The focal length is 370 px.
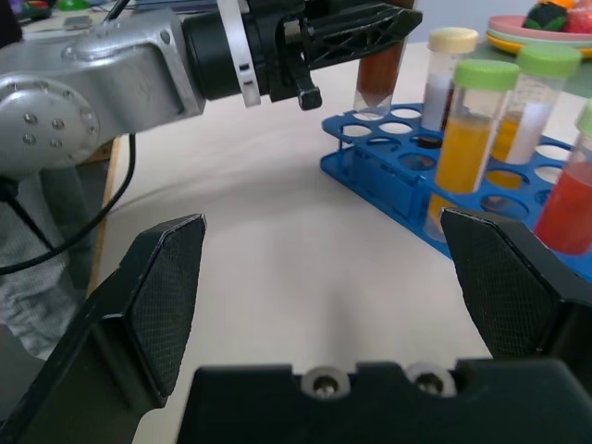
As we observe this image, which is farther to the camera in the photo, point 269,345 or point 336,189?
point 336,189

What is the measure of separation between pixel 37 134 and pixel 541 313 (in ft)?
0.705

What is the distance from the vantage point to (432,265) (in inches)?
9.30

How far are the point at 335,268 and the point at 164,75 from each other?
0.152 meters

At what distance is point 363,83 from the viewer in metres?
0.282

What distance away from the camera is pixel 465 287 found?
0.091 meters

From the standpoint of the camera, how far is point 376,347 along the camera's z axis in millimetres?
193

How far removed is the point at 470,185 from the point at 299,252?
11.6 cm

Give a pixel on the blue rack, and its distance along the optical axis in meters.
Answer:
(407, 180), 0.256 meters

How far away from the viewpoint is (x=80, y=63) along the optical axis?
17.6 centimetres

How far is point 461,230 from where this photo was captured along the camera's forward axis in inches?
3.64

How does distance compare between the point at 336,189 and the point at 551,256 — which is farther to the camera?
the point at 336,189

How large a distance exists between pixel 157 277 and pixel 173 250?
0.010 metres

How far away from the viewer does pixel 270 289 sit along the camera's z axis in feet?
0.741

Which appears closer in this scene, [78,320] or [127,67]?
[78,320]

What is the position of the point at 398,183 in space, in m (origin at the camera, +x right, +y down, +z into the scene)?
(0.076, -0.027, 0.260)

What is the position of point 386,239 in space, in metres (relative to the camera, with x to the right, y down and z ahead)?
(0.067, 0.013, 0.258)

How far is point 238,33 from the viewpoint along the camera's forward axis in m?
0.191
